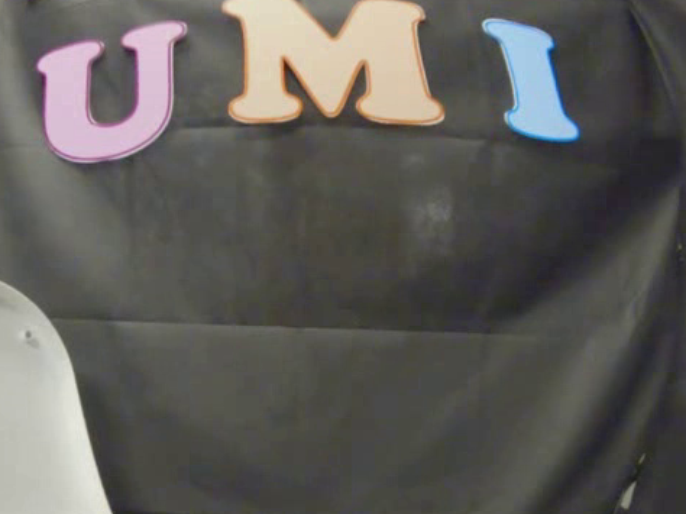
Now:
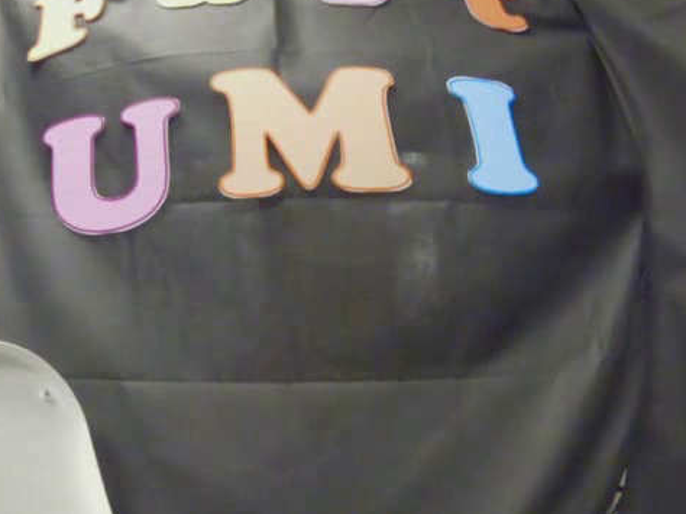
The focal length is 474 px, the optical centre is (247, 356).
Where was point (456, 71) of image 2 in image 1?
[492, 13]
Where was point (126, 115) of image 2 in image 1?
[128, 39]
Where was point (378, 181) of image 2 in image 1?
[407, 113]
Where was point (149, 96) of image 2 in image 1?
[154, 20]
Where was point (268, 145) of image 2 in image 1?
[285, 69]
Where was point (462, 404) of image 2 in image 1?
[487, 362]
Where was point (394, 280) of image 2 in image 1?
[421, 220]
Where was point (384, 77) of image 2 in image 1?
[414, 11]
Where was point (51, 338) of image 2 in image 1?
[36, 275]
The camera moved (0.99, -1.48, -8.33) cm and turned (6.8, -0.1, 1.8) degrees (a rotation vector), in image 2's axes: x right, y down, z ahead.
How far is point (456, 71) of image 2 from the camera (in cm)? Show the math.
Match in image 1: (492, 13)
Lens distortion: too large to triangulate
Depth ≈ 68.2 cm
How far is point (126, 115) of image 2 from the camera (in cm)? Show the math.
Match in image 1: (128, 39)
Lens distortion: too large to triangulate
Depth ≈ 78.0 cm
